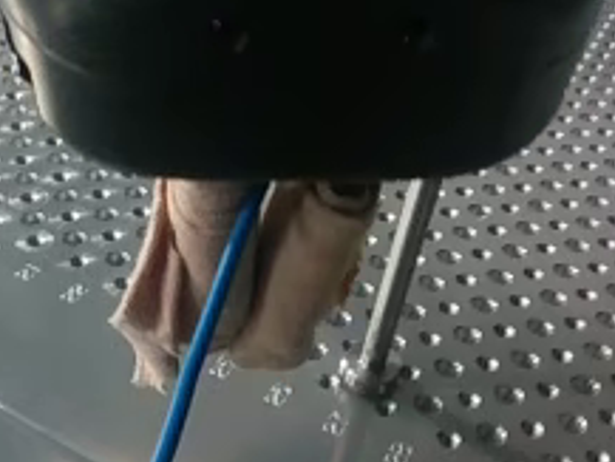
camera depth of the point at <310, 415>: 0.262 m
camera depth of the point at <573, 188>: 0.399 m
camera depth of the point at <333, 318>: 0.299 m
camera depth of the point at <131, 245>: 0.315 m
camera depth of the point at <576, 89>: 0.489 m
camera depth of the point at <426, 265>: 0.335 m
